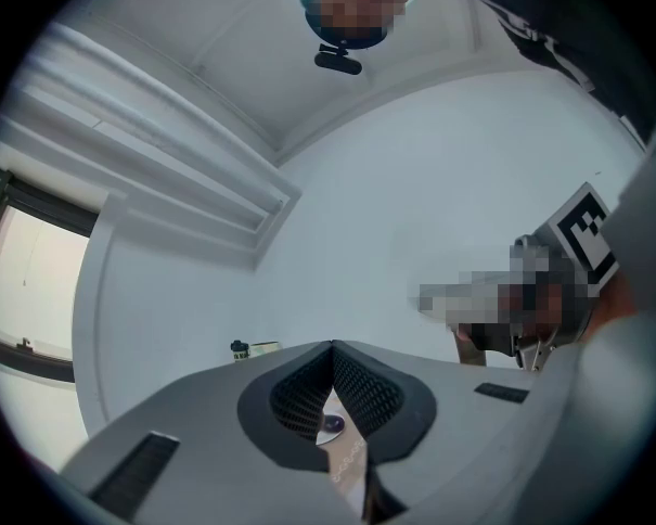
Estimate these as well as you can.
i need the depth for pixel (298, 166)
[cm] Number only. 124.4
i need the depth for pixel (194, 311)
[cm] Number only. 79.5
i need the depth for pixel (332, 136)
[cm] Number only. 110.3
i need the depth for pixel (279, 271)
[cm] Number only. 106.9
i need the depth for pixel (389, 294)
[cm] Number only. 64.9
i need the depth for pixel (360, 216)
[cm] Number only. 80.5
